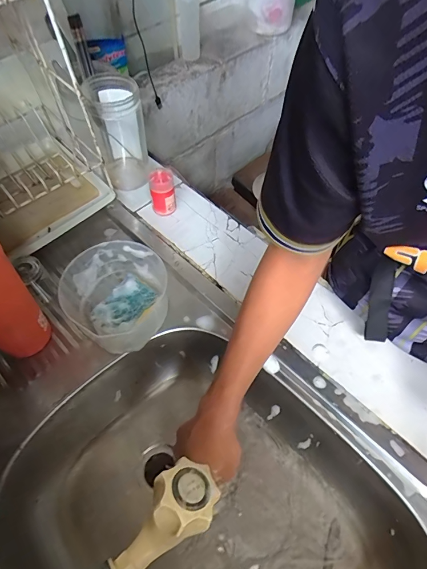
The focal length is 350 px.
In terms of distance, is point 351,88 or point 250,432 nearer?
point 351,88

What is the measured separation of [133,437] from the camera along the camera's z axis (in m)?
0.536

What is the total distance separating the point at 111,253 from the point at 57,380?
19.4 centimetres

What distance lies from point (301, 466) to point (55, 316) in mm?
439

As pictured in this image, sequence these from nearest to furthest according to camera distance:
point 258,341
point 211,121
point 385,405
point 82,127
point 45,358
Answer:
point 258,341 → point 385,405 → point 45,358 → point 82,127 → point 211,121

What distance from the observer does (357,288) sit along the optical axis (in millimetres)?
468

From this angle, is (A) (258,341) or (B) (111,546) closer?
(A) (258,341)

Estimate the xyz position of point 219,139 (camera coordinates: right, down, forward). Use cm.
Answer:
(2.0, -48.2, 115.4)

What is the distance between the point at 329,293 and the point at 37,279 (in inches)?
17.29

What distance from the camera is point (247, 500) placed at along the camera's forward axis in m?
0.494

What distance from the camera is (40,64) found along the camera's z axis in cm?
53.4

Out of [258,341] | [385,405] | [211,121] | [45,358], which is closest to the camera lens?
[258,341]

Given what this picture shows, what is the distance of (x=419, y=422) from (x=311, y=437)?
14.0 centimetres

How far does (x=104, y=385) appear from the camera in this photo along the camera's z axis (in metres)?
0.508

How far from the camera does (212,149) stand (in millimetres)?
1159

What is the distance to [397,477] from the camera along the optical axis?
416mm

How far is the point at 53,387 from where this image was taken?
0.468 m

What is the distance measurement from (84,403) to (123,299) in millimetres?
156

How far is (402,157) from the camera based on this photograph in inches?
8.17

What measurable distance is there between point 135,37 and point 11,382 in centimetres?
86.1

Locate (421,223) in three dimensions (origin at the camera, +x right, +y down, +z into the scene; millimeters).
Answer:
(148, -44, 248)

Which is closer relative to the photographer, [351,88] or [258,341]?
[351,88]

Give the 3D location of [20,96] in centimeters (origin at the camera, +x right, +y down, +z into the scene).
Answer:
(-38.2, -37.3, 68.9)
